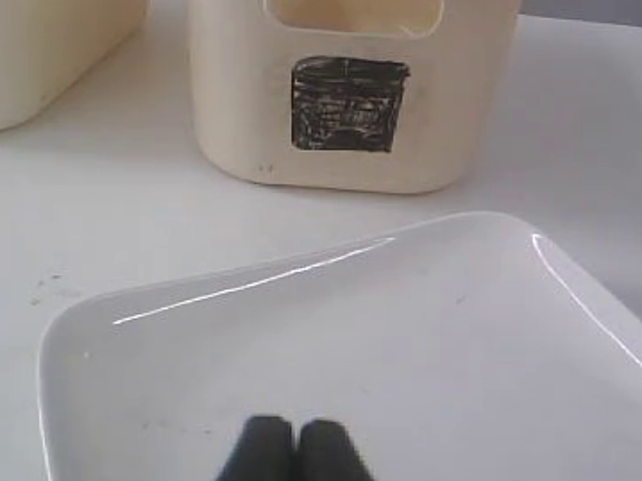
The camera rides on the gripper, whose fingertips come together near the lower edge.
Q1. How far sideways must you move the gripper to be aligned with the large white plate at [476, 335]?
A1. About 8.2 cm right, I think.

Q2. Forward distance along the gripper's axis, fingertips to the large white plate at [476, 335]?
A2. Looks like 24.3 cm.

